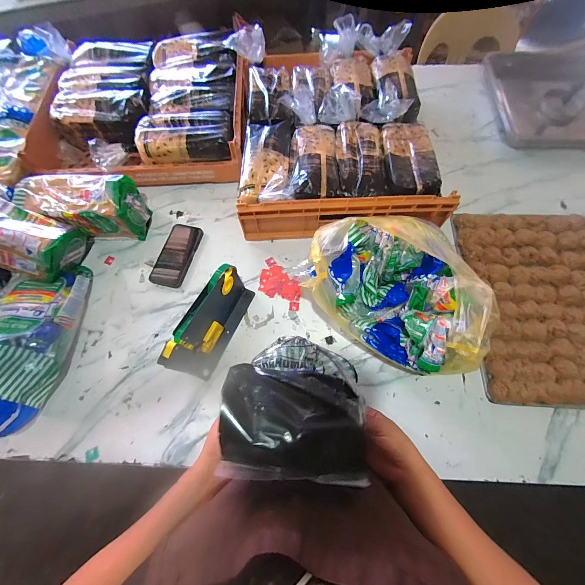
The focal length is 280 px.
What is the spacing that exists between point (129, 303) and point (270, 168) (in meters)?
0.457

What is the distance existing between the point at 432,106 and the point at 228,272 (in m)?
0.866

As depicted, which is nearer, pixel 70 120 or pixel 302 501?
pixel 302 501

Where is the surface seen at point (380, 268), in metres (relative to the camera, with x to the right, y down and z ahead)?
(0.168, -0.047, 0.529)

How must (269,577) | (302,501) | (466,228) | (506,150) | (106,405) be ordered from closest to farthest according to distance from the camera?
(269,577) → (302,501) → (106,405) → (466,228) → (506,150)

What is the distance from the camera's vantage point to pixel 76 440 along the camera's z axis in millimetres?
545

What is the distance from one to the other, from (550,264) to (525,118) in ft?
1.886

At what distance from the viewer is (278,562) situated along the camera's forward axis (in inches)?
7.83

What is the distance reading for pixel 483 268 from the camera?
65.3cm

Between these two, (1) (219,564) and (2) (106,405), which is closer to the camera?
(1) (219,564)

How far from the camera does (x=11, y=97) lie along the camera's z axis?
77.6 centimetres

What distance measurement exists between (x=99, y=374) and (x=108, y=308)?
0.155 m

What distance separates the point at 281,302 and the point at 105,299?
1.415ft

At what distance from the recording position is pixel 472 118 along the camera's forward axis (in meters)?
0.848

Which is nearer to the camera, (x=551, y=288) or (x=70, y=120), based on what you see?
(x=551, y=288)

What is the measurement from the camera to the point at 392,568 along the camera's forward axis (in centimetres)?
19.3

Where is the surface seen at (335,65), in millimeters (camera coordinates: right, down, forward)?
(122, -639, 776)

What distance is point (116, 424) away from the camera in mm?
555

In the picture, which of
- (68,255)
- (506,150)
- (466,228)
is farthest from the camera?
(506,150)

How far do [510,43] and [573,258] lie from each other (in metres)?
0.929

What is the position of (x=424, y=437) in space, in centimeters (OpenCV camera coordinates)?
(25.2, 27.6, 52.8)

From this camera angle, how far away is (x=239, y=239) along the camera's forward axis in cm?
70.6

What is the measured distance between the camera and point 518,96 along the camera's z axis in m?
0.905
